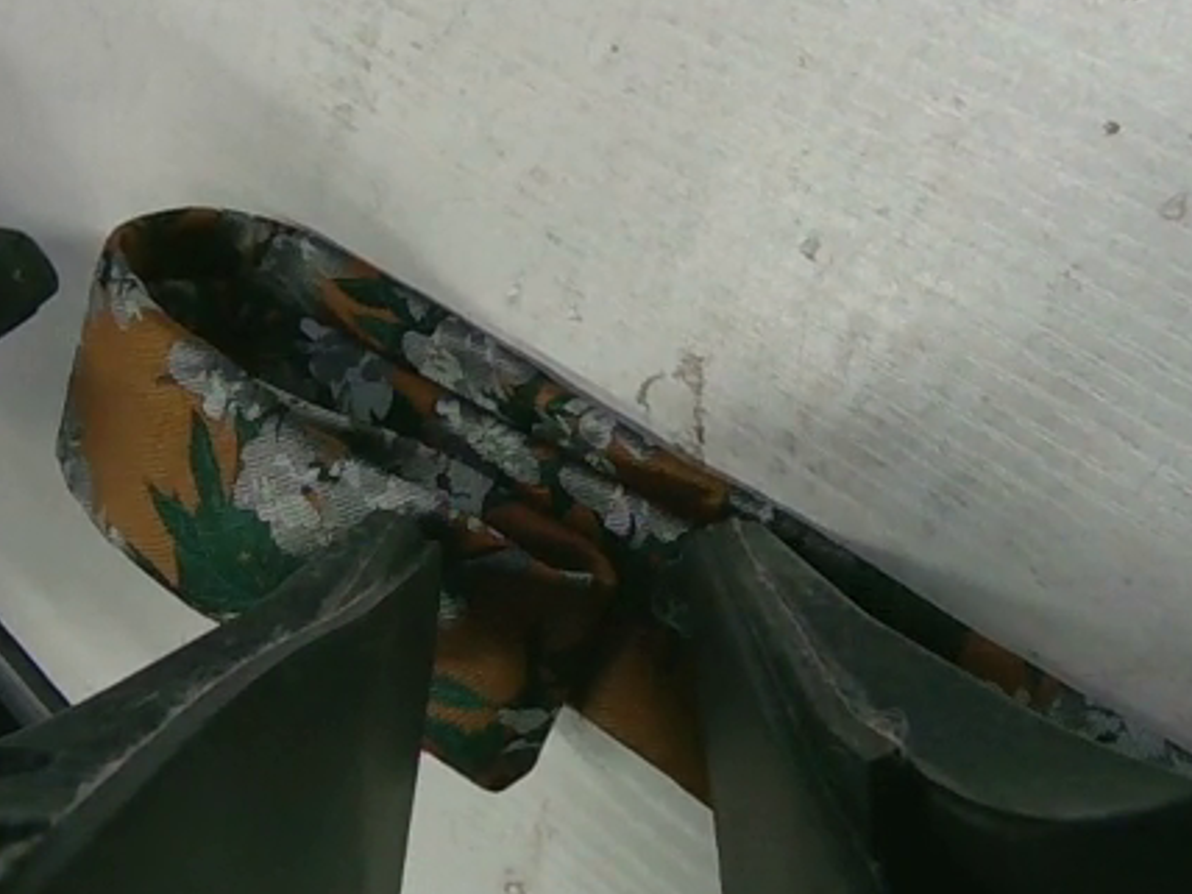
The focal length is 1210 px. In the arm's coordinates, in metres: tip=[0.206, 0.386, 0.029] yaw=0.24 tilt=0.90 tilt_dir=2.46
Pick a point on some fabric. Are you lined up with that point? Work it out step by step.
Fabric: at (293, 402)
Where the gripper would land, going straight down: (588, 524)
Gap right in the picture ≈ -0.035 m
Gap up in the picture ≈ 0.014 m
Picture right, in the arm's axes = (cos(yaw), sin(yaw)) = (cos(0.24), sin(0.24)) = (0.971, 0.238)
Picture up, in the arm's axes = (-sin(yaw), cos(yaw)) = (-0.238, 0.971)
Move = gap right · picture right + gap up · picture up = -0.035 · (0.971, 0.238) + 0.014 · (-0.238, 0.971) = (-0.037, 0.005) m
Target = tip + move = (0.206, 0.386) + (-0.037, 0.005) = (0.169, 0.391) m
Distance to move = √((-0.037)² + 0.005²) = 0.037 m
Lined up (within 0.02 m)? 0.037 ≥ 0.02, so no
